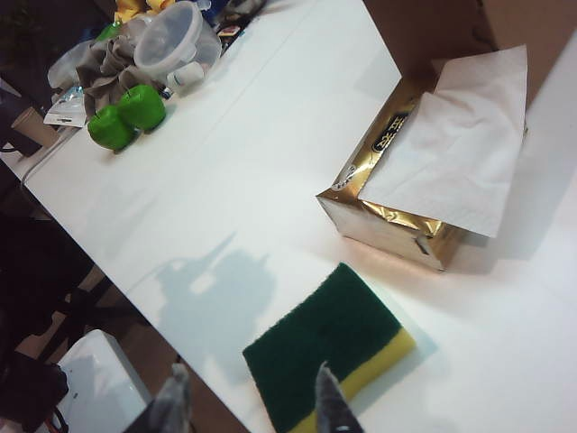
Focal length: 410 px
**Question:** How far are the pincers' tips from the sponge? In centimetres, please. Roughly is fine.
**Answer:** 18 cm

